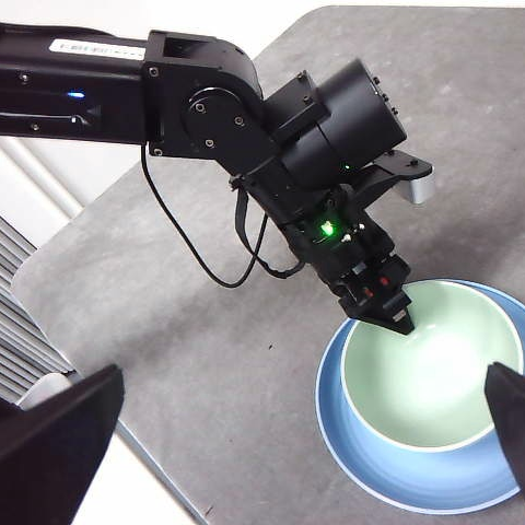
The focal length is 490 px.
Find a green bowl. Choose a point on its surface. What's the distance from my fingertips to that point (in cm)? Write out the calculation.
Where the fingertips would meet: at (307, 379), depth ≈ 12.3 cm
Green bowl: at (412, 387), depth ≈ 40.9 cm
Forward = object depth - fingertip depth = 40.9 - 12.3 = 28.6 cm
Right of the fingertips ≈ 8.9 cm
Down from the fingertips ≈ 7.5 cm
Total distance = √(forward² + right² + down²) = √(28.6² + 8.9² + 7.5²) = 30.9 cm
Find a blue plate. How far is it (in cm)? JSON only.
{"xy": [468, 478], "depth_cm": 36.5}
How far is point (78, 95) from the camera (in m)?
0.270
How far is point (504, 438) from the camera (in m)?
0.112
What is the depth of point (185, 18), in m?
1.210
